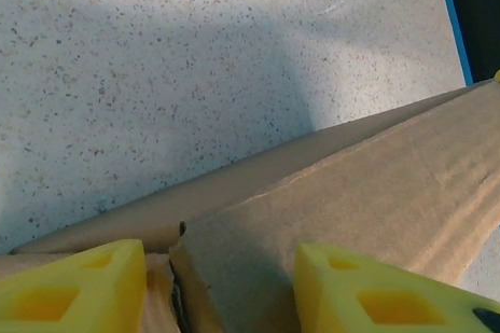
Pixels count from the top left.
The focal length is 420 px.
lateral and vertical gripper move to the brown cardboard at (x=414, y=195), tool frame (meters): 0.074 to the right, 0.028 down
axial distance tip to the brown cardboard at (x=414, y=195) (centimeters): 6.0
